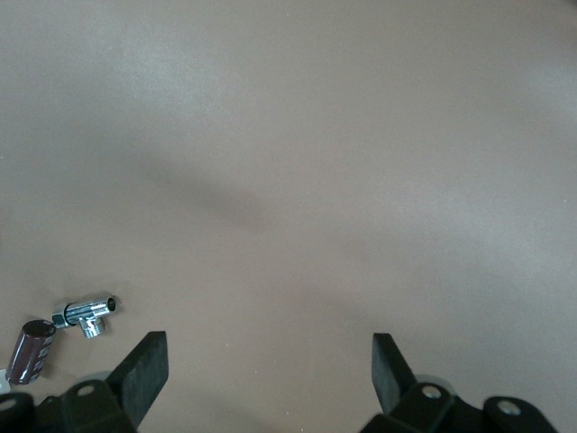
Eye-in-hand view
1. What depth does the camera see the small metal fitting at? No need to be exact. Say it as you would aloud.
Fourteen inches.
